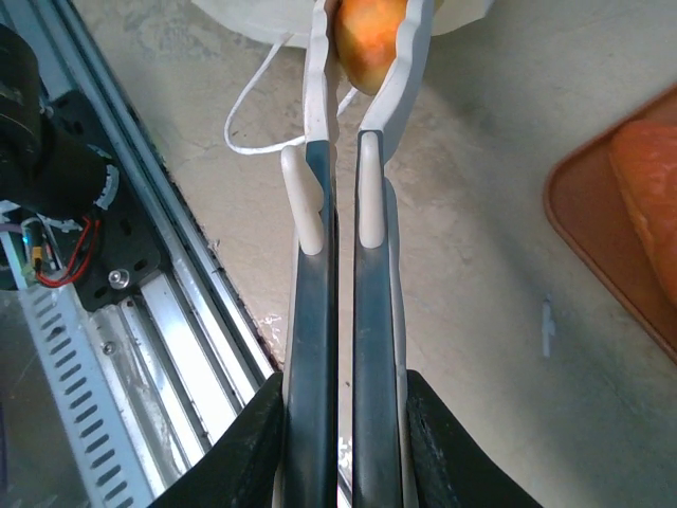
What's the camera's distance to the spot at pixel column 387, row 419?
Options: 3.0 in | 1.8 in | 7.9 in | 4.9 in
3.0 in
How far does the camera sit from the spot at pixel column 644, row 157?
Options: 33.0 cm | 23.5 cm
23.5 cm
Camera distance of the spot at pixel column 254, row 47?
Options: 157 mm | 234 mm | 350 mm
350 mm
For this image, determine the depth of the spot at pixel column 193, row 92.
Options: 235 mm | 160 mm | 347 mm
347 mm
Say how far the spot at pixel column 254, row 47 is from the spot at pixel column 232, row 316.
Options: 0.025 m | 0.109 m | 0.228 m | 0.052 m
0.228 m
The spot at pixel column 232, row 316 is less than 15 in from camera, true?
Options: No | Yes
Yes
